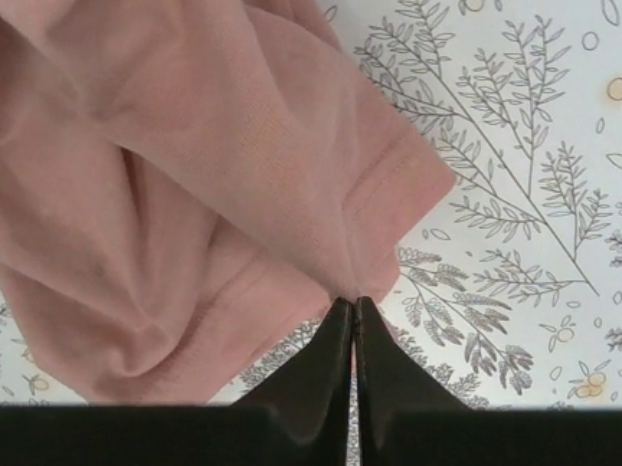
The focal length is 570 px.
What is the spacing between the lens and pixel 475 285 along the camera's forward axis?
9.56 inches

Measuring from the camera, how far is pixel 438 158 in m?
0.20

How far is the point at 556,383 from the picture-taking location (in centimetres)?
27.1

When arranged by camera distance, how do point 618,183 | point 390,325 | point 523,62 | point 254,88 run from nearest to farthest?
1. point 254,88
2. point 523,62
3. point 618,183
4. point 390,325

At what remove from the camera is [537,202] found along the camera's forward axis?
22.3 cm

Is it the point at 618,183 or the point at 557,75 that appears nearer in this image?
the point at 557,75

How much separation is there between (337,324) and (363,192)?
90 millimetres

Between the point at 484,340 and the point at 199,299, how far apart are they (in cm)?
13.1

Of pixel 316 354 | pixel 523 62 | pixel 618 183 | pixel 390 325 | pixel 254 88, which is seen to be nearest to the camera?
pixel 316 354

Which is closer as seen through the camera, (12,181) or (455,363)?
(12,181)

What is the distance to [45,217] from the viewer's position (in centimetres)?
20.5

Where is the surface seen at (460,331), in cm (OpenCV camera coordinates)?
(6.9, 4.5, 25.5)

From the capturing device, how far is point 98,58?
156 mm

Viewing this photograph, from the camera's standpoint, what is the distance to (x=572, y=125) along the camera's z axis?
0.21 m

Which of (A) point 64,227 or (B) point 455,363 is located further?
(B) point 455,363

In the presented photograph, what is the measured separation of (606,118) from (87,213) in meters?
0.19

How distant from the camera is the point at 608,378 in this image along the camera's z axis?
0.27 m

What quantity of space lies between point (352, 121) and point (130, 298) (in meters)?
0.10

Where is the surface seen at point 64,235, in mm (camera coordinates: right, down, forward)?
(-87, 1, 207)

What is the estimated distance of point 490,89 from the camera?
0.20 metres

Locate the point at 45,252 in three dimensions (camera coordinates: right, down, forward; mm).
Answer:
(-92, 7, 205)

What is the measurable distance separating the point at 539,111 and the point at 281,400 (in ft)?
0.55

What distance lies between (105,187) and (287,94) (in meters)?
0.08
